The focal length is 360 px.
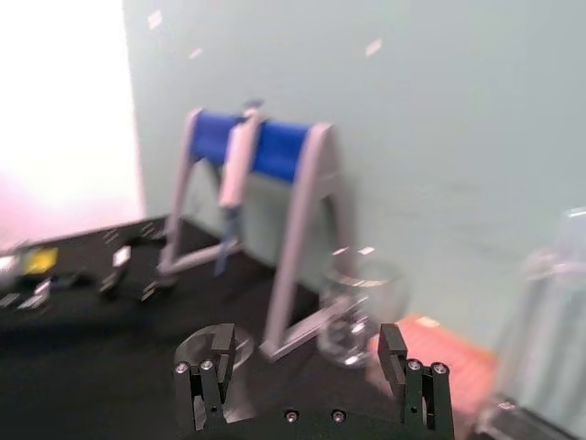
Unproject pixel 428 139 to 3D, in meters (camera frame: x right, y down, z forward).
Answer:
(0.152, -0.089, 0.398)

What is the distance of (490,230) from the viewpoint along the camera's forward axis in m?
0.369

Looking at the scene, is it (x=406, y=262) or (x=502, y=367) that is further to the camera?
(x=406, y=262)

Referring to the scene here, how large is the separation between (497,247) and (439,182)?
0.089m

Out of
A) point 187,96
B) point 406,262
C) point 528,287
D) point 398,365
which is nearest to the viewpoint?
point 398,365

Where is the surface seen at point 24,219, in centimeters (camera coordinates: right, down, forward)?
(-70.4, -0.2, 94.4)

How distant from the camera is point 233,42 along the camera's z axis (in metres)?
0.618

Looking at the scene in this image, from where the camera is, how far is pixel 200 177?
811mm

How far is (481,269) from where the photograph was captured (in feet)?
1.262

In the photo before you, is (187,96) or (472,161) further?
(187,96)

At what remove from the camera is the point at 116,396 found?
1.223ft

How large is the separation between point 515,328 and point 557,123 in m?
0.203

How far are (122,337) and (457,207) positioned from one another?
1.429 ft

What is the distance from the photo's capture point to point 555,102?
30.6 centimetres

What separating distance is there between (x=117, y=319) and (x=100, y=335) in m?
0.033

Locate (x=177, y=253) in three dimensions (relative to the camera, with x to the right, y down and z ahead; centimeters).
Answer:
(-22.2, 6.5, 70.6)

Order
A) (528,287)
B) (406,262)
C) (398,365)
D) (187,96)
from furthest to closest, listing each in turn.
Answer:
(187,96)
(406,262)
(528,287)
(398,365)

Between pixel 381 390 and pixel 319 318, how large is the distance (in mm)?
126

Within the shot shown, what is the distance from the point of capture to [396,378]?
0.138 meters

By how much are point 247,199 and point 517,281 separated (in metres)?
0.463

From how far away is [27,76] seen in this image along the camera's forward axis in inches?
33.93

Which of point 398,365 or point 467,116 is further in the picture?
point 467,116

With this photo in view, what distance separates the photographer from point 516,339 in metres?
0.364
